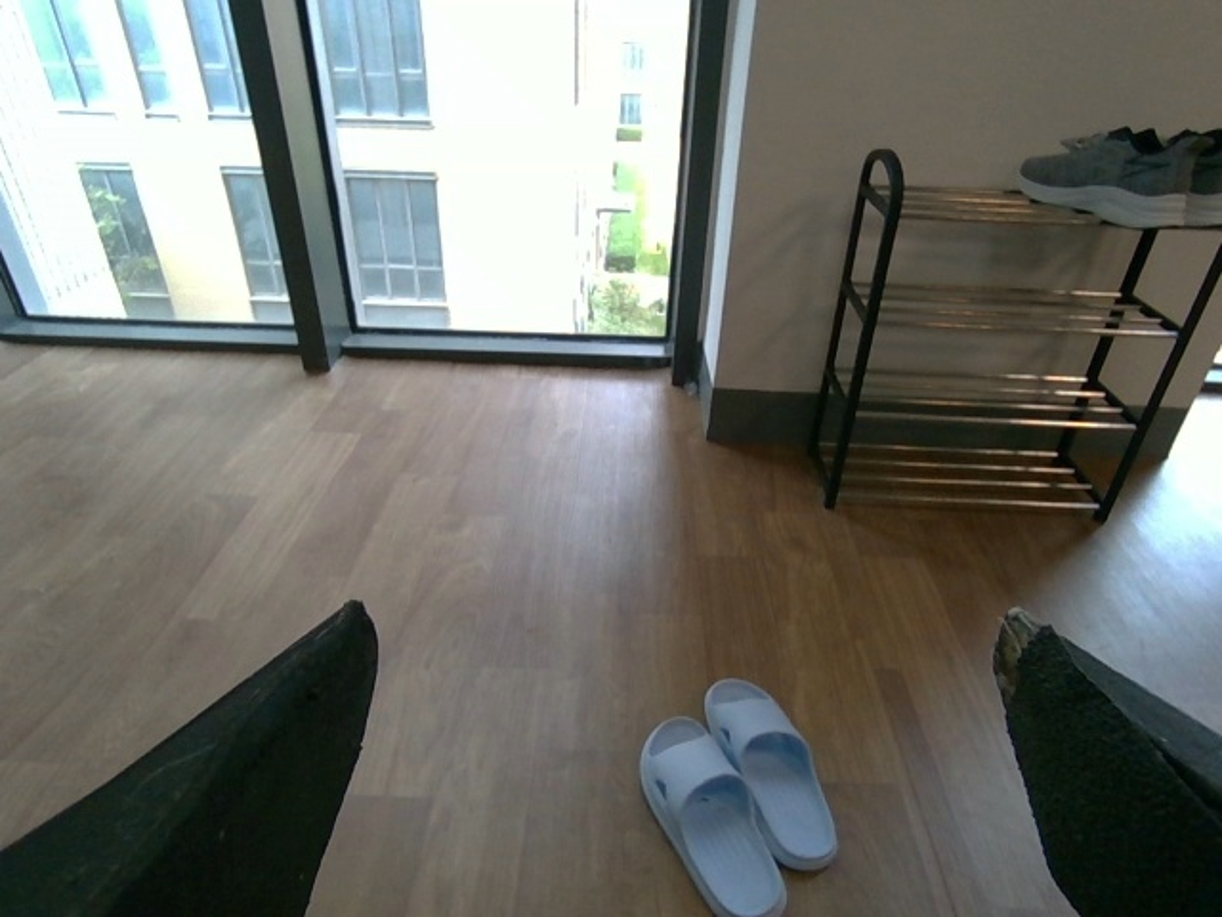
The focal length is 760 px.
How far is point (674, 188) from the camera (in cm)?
172.5
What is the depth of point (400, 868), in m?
0.683
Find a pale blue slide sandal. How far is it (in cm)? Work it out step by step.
Location: (697, 797)
Edges: (675, 846), (750, 801)
Apparent span = sqrt((750 - 675)^2 + (846 - 801)^2) = 87 px
Actual span ≈ 8.5 cm
Distance = focal length * actual span / apparent span = 760 * 8.5 / 87 = 74.3 cm
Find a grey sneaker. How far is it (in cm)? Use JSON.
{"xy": [1121, 176], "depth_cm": 90.4}
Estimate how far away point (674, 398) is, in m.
1.542
